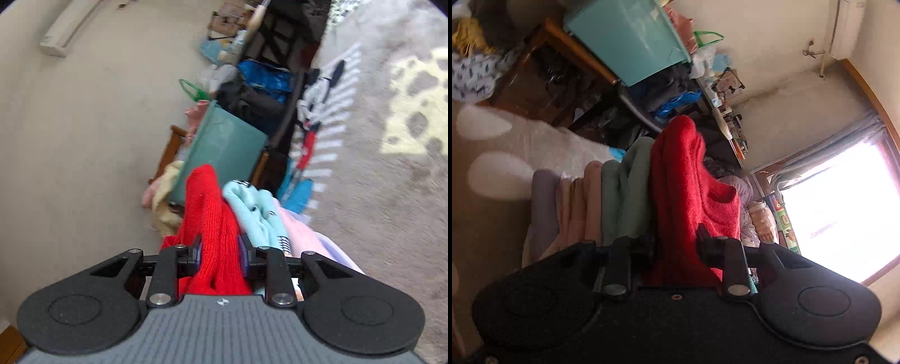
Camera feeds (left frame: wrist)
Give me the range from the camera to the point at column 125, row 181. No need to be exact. Around 131 centimetres.
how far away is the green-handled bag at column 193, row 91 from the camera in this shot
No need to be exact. Estimated at 107 centimetres.
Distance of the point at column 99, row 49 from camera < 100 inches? yep
